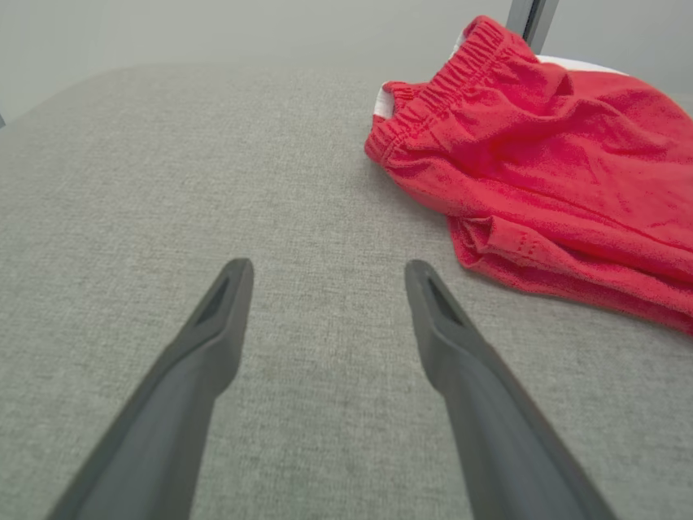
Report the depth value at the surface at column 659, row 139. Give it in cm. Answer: around 19.1 cm
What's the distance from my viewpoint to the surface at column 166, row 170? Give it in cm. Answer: around 24.0 cm
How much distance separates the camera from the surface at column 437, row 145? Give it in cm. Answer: around 17.9 cm
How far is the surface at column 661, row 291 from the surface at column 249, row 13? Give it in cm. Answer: around 67.9 cm
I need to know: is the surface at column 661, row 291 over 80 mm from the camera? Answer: yes
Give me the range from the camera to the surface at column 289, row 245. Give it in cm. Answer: around 19.4 cm
